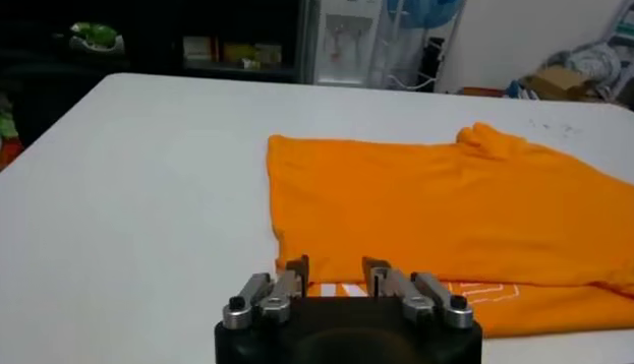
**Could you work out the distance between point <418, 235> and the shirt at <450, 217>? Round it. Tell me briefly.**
Straight-line distance, point <418, 235> to the shirt at <450, 217>: 6 cm.

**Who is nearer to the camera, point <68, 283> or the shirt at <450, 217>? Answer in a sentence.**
Of point <68, 283> and the shirt at <450, 217>, nearest the camera position is point <68, 283>.

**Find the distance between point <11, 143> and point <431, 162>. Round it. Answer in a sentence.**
The estimated distance from point <431, 162> to point <11, 143> is 172 cm.

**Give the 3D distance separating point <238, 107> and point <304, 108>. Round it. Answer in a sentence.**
Measured point to point, point <238, 107> and point <304, 108> are 12 cm apart.

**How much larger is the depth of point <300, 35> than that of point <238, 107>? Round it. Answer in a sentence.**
With point <238, 107> set to zero depth, point <300, 35> sits at 111 cm.

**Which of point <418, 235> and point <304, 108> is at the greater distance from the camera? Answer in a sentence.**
When point <418, 235> and point <304, 108> are compared by camera distance, the farther is point <304, 108>.

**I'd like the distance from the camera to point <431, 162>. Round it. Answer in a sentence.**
Relative to the camera, point <431, 162> sits at a depth of 48 cm.

